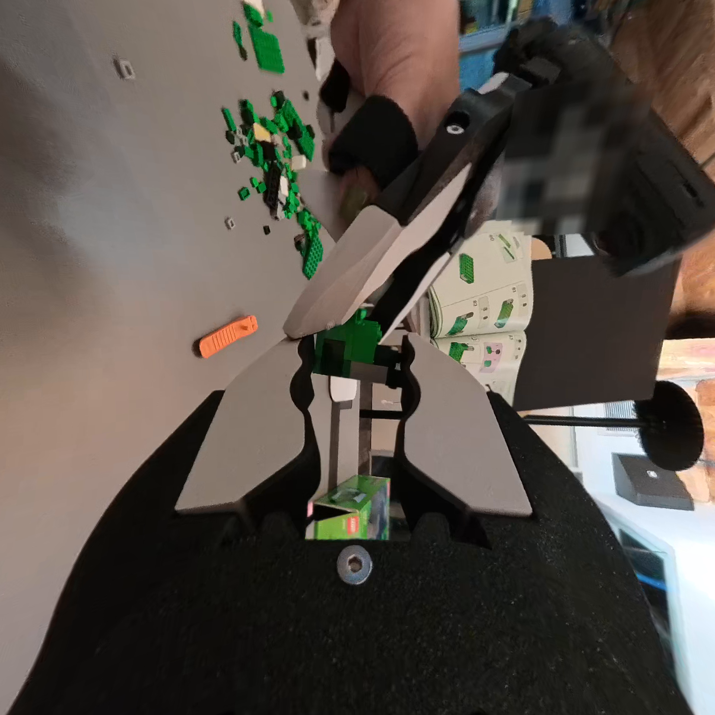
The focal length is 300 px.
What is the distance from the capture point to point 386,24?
11.7 cm

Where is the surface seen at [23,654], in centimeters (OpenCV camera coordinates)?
(-15.4, 13.7, 13.8)

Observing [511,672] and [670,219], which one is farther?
[670,219]

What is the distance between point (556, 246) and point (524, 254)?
409.0 cm

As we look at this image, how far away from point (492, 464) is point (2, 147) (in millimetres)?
232

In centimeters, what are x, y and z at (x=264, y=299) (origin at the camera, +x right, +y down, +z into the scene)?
(-10.3, -6.3, 33.1)

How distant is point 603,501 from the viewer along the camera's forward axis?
2.97 metres

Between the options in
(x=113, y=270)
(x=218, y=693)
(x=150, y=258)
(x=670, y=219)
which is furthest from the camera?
(x=150, y=258)

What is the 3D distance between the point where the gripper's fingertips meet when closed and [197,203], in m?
0.20

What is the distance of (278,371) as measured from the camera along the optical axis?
0.10m

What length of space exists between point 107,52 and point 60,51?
0.03 m

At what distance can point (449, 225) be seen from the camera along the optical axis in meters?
0.16

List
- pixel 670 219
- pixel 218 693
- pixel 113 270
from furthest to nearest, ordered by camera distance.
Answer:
pixel 113 270, pixel 670 219, pixel 218 693

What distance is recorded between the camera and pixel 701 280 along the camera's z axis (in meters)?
2.99

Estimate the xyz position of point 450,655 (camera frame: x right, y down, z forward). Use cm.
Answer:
(1.3, 4.0, 4.1)

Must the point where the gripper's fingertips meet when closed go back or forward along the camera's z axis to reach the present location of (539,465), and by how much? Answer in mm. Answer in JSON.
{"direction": "back", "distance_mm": 73}

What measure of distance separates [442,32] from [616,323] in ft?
2.02

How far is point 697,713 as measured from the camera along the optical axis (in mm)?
1879

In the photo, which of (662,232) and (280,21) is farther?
(280,21)

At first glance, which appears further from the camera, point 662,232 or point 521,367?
point 521,367

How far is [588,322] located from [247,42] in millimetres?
637

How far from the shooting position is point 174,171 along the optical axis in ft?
0.72

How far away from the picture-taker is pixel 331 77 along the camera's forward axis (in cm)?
15.6

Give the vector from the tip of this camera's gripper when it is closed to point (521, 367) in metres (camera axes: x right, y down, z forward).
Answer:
(0.308, 0.029, 0.422)

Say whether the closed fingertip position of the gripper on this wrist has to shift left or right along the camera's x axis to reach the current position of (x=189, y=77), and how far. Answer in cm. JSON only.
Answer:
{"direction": "left", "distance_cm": 13.1}

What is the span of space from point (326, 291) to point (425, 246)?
0.09m

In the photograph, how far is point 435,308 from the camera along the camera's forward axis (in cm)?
47.1
